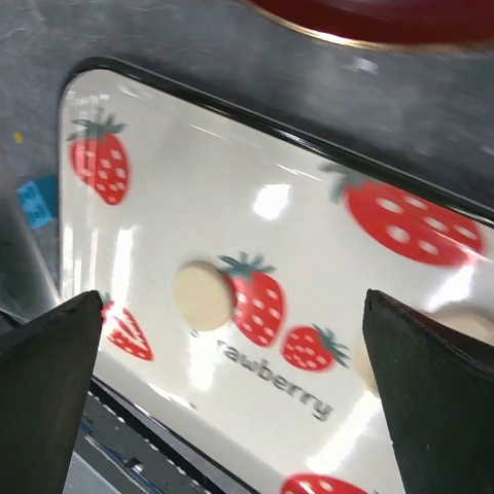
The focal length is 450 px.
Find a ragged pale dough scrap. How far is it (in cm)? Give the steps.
Pixel: (203, 287)
Opposite edges: (193, 263), (214, 328)
Apparent size = √((214 - 193)² + (328 - 263)²) = 68 px
Actual size ≈ 4.8 cm
Depth = focal length × actual size / apparent size = 450 × 4.8 / 68 = 31.8 cm
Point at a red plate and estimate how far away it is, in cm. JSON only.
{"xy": [378, 25], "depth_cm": 17.7}
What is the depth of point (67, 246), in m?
0.344
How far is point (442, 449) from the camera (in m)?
0.093
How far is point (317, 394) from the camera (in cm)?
28.0
